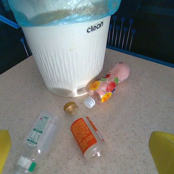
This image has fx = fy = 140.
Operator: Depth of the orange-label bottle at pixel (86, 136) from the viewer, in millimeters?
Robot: Roughly 316 mm.
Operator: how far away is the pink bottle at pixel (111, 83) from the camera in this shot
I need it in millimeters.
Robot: 435 mm.
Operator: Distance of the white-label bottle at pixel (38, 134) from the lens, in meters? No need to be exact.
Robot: 0.32 m from the camera.
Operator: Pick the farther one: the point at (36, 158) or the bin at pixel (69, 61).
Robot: The bin at pixel (69, 61) sits farther back.
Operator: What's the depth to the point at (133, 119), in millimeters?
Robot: Somewhere near 412 mm.
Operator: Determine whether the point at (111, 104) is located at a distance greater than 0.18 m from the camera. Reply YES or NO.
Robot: YES
